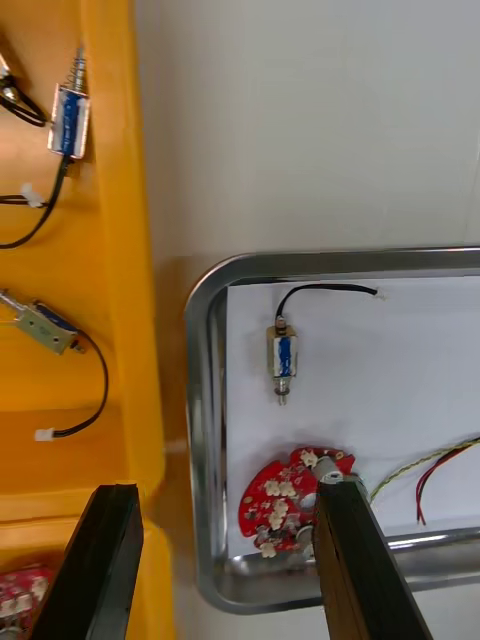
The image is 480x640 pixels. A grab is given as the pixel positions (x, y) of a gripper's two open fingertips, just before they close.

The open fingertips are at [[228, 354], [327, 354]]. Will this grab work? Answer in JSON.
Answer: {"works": true}

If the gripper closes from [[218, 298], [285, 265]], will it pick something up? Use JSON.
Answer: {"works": false, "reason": "misses"}

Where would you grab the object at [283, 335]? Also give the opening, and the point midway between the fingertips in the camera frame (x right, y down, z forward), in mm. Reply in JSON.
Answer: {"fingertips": [[249, 354], [309, 349]], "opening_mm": 38, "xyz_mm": [31, 26, 243]}

